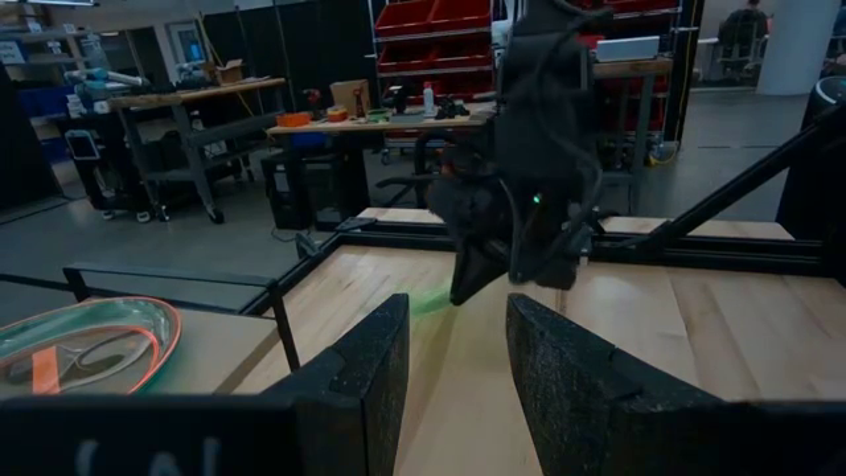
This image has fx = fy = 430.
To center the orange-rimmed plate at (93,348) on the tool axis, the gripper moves 0.231 m left and 0.107 m down.
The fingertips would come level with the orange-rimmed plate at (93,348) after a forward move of 0.142 m.
